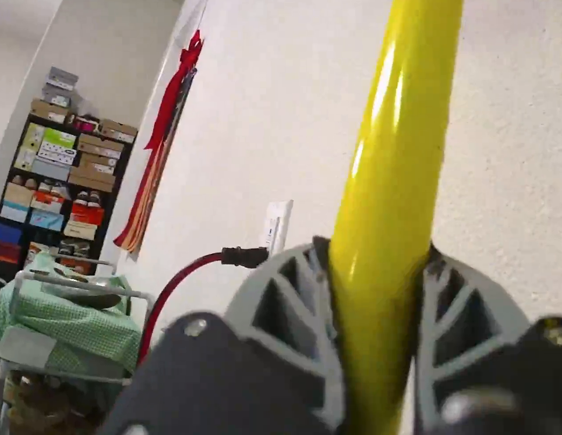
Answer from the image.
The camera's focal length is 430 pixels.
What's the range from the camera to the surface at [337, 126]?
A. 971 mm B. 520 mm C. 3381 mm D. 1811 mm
B
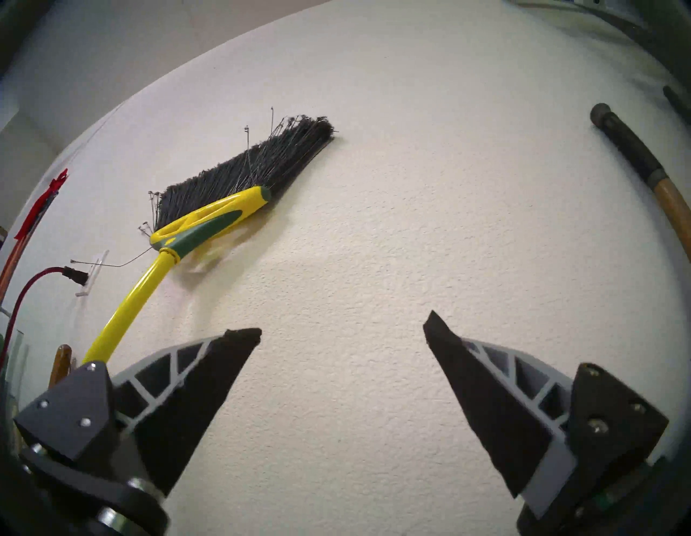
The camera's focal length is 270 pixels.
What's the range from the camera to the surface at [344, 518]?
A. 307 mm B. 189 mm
B
